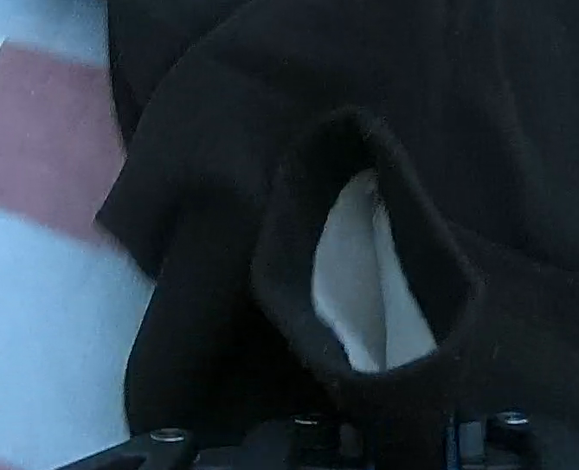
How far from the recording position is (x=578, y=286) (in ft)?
0.63

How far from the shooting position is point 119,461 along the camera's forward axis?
3.76 inches

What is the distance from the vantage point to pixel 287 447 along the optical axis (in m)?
0.10

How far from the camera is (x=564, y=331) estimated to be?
190mm
